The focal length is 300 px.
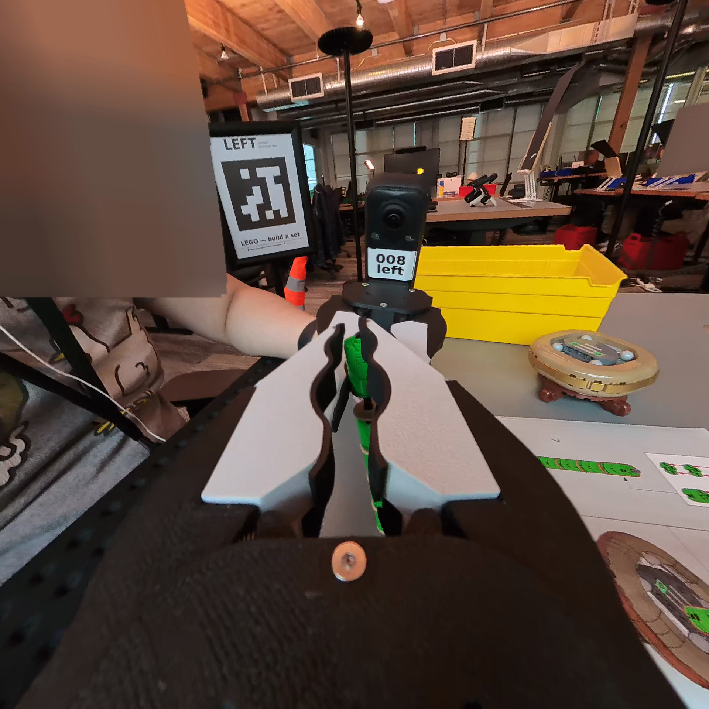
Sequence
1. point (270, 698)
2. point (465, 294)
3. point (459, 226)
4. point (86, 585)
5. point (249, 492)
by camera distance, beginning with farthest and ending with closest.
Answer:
point (459, 226)
point (465, 294)
point (86, 585)
point (249, 492)
point (270, 698)

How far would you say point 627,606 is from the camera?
155 mm

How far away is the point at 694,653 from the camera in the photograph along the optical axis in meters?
0.137

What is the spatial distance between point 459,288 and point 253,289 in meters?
0.297

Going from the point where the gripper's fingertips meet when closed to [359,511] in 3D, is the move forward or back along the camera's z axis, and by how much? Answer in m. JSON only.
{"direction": "forward", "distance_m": 0.071}

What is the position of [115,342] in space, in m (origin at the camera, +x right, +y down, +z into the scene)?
(-0.237, -0.012, 0.294)

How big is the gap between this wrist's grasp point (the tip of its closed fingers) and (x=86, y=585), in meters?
0.217

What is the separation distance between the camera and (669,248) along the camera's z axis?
9.274ft

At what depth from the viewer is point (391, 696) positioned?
0.123 ft

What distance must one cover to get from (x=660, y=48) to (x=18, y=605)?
8.160 m

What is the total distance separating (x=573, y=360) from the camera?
28.2cm

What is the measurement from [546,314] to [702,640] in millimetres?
322

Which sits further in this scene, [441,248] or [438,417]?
[441,248]

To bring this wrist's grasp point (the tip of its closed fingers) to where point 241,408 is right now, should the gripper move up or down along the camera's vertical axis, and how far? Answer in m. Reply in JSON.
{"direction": "down", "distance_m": 0.029}

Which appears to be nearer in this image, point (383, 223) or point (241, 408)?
point (241, 408)

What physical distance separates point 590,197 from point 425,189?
504.9 cm

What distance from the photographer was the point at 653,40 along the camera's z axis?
4.451m

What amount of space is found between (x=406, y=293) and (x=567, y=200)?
5.933 metres

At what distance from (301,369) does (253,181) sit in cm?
78.6

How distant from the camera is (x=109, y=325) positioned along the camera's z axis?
292mm

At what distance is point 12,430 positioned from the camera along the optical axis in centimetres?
21.3

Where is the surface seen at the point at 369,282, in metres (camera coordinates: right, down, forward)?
(0.014, -0.064, 0.264)

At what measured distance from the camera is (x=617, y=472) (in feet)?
0.769

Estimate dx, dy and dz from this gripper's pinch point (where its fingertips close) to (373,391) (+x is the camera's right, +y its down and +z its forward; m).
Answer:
(0.009, 0.027, -0.042)

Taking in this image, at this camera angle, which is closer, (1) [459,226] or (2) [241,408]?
(2) [241,408]

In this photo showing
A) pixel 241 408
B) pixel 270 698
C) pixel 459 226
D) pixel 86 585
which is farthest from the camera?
pixel 459 226

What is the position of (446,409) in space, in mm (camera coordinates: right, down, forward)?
(27, 16, 86)
